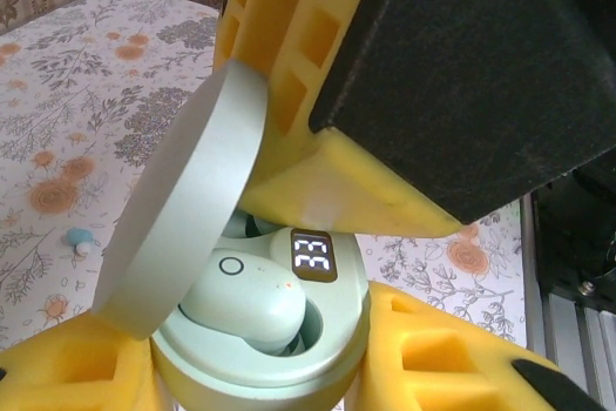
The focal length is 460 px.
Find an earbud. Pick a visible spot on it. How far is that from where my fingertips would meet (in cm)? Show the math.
Where the fingertips would meet: pixel (256, 312), depth ≈ 9.4 cm
Earbud: pixel (245, 296), depth ≈ 7.0 cm
Forward = object depth − fingertip depth = 7.0 − 9.4 = -2.4 cm
Right of the fingertips ≈ -0.2 cm
Down from the fingertips ≈ -1.1 cm
Distance = √(forward² + right² + down²) = √((-2.4)² + (-0.2)² + (-1.1)²) = 2.6 cm
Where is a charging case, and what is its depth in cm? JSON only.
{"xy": [227, 382], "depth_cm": 6.6}
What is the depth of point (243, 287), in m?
0.071
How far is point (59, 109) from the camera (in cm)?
53.2
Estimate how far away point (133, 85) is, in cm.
59.0
